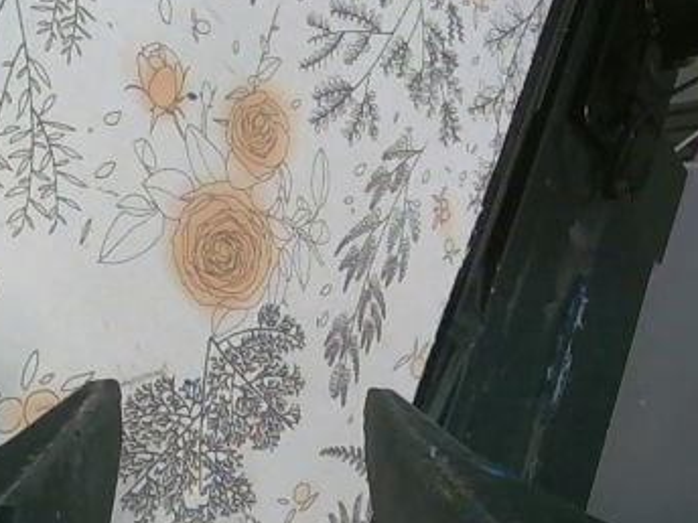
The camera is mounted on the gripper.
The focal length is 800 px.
> Could you estimate how far the spot at pixel x=384, y=122 is from the camera? Reply in plain English.
The spot at pixel x=384, y=122 sits about 0.309 m away.
> Where in the image do you see the black base rail, and how far from the camera (in meters)?
x=569, y=280, 0.399 m
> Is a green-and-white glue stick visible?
nope
> Depth to the floral tablecloth at pixel x=21, y=118, please. Reply in plain English.
I'd estimate 0.208 m.
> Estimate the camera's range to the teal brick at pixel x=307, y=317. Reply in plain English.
I can't tell, because I don't see any teal brick.
